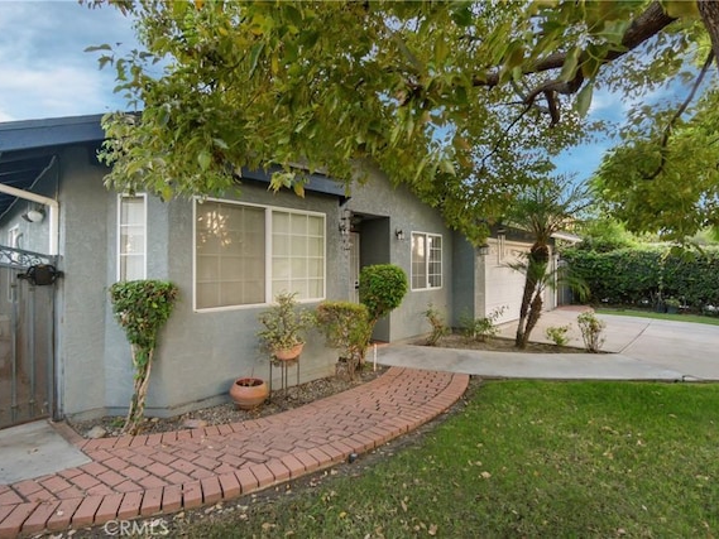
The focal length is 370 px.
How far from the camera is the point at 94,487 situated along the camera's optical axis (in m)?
3.46

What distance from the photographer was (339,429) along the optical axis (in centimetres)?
472

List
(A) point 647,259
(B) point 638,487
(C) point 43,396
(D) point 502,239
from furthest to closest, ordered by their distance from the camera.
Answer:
(A) point 647,259
(D) point 502,239
(C) point 43,396
(B) point 638,487

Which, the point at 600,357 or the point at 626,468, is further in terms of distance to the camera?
the point at 600,357

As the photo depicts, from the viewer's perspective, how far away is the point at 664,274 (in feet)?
55.9

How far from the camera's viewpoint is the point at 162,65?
10.7ft

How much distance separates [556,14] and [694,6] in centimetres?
49

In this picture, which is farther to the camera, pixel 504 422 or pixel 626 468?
pixel 504 422

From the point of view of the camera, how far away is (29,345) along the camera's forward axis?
15.6 ft

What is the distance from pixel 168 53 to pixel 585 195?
870 centimetres

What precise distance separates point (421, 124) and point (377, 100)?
1.93 ft

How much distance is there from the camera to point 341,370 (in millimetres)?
7258

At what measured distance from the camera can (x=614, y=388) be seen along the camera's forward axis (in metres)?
6.48

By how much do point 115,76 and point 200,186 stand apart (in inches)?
39.2

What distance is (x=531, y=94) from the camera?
14.0 feet

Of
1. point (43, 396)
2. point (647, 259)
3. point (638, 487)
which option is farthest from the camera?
point (647, 259)

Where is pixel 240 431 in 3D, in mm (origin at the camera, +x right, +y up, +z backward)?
(-1497, -2038, -4697)

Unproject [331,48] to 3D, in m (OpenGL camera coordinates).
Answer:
(-0.18, 1.46, -2.48)

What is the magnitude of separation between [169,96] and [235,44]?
623 mm

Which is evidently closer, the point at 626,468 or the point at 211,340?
the point at 626,468

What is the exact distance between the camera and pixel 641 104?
5859mm

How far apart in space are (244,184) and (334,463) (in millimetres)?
4180

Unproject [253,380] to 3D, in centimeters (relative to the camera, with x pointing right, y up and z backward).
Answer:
(-158, -165, -555)
